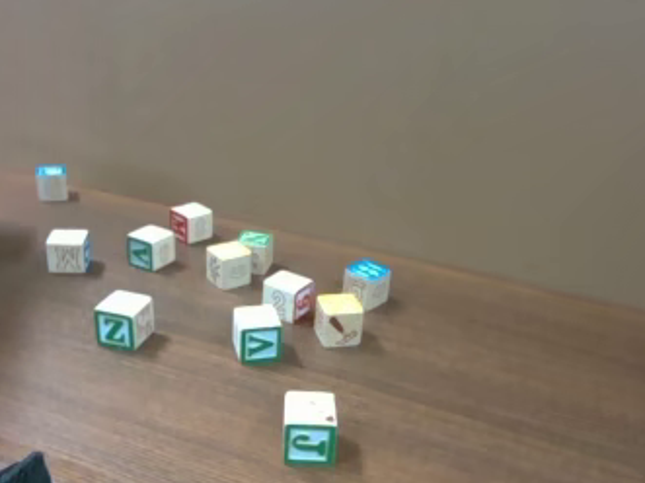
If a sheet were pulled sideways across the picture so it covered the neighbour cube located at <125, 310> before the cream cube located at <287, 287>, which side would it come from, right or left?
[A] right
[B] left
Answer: B
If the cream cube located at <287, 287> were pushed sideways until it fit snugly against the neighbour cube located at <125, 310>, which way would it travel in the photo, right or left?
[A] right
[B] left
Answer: B
